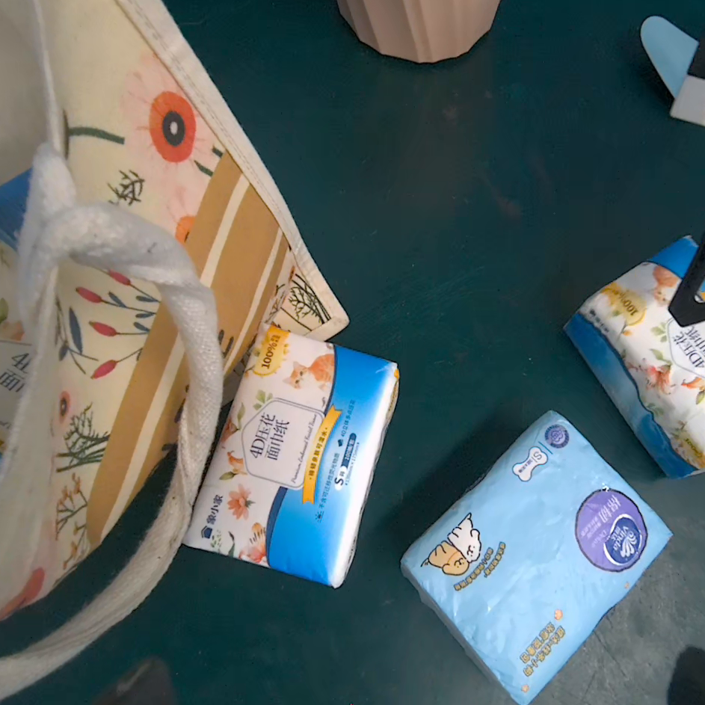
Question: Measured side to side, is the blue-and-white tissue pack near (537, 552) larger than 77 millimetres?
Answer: yes

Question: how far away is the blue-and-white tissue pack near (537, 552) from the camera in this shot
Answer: 290 millimetres

